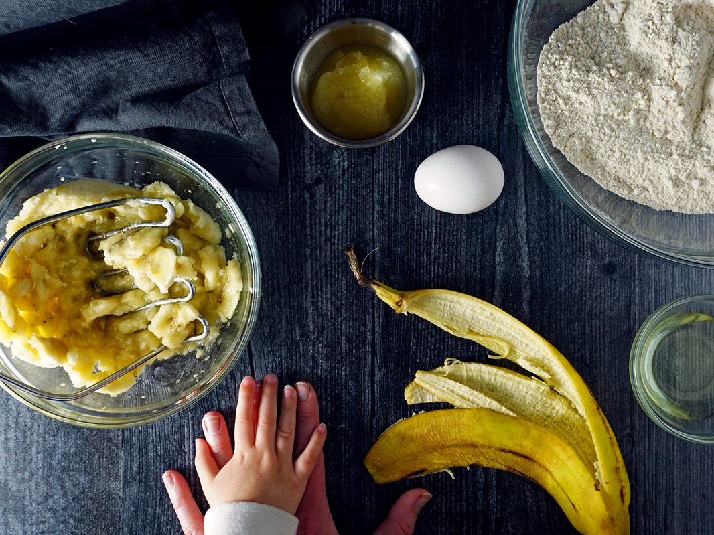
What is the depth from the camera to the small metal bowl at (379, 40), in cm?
66.1
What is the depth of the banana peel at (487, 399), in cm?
68.2
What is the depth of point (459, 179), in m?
0.66
